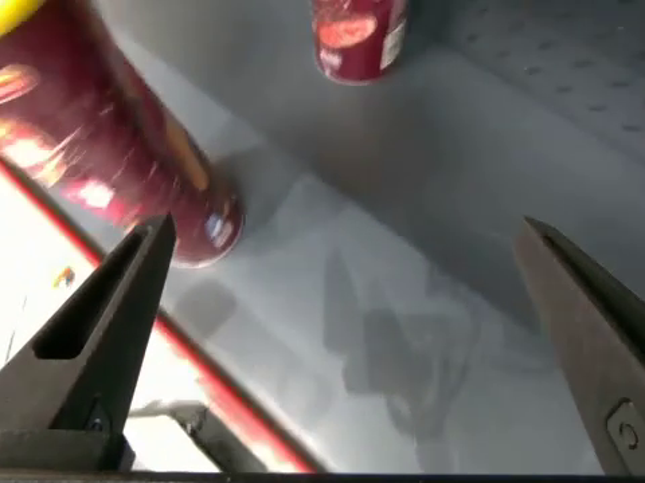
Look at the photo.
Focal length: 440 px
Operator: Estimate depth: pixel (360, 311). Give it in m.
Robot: 0.302 meters or so.
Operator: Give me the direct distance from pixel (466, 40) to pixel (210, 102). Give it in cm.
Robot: 21.6 centimeters
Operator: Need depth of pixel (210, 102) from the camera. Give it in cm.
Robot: It's roughly 36.7 centimeters from the lens.
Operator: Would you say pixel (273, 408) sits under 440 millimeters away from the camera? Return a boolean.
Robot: true
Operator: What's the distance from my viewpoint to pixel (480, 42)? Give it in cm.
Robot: About 34.5 centimeters from the camera.
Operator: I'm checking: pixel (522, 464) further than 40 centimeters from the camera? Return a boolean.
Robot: false
